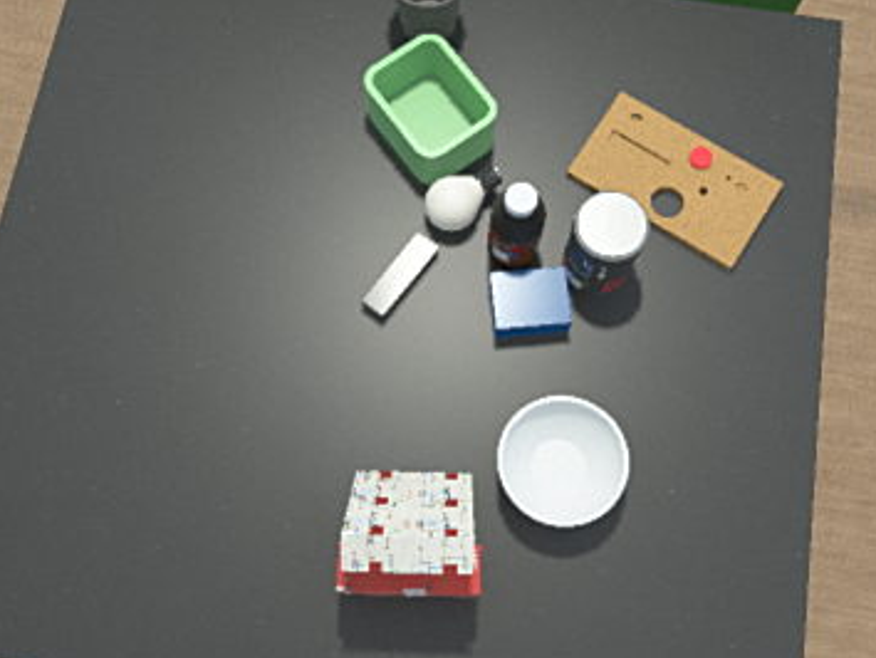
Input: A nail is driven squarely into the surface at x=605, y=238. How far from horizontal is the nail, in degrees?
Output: 89°
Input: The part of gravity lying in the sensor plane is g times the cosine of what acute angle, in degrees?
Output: 74°
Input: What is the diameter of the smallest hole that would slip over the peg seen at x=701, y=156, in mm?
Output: 25 millimeters
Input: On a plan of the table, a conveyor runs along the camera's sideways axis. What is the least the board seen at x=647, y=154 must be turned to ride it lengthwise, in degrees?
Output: 33°
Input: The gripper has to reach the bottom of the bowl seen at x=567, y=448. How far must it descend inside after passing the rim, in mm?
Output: 46 millimeters
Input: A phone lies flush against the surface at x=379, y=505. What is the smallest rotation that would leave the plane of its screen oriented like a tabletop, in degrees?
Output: 59°
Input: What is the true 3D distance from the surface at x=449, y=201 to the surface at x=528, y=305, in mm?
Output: 136 millimeters
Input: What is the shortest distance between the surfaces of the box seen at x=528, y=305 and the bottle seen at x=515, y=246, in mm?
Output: 12 millimeters
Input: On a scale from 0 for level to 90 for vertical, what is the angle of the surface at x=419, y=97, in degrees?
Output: 1°
